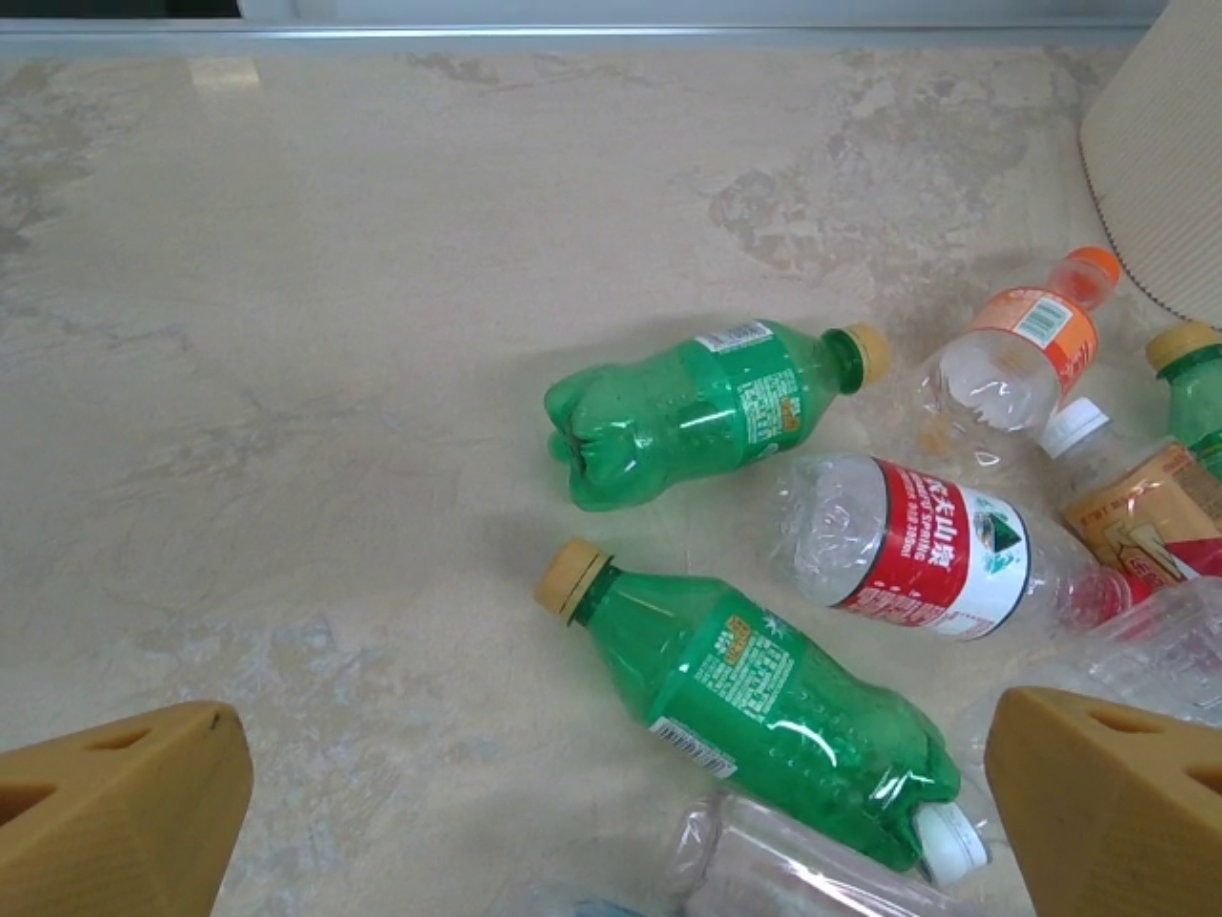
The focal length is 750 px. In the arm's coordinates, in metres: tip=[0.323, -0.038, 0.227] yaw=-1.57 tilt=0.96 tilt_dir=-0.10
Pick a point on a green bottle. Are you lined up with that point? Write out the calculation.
Green bottle: pixel (764, 698)
Where the gripper would land if it went straight down: (526, 811)
Gap right in the picture ~ 0.076 m
Gap up in the picture ~ 0.033 m
Picture right, in the arm's axes = (cos(yaw), sin(yaw)) = (cos(-1.57), sin(-1.57)) = (0.001, -1.000)
Picture up, in the arm's axes = (-sin(yaw), cos(yaw)) = (1.000, 0.001)
Move = gap right * picture right + gap up * picture up = 0.076 * (0.001, -1.000) + 0.033 * (1.000, 0.001) = (0.033, -0.076) m
Goal = tip + move = (0.323, -0.038) + (0.033, -0.076) = (0.356, -0.114) m
Distance to move = sqrt(0.033**2 + (-0.076)**2) = 0.083 m
Lined up (within 0.02 m)? 0.083 >= 0.02, so no
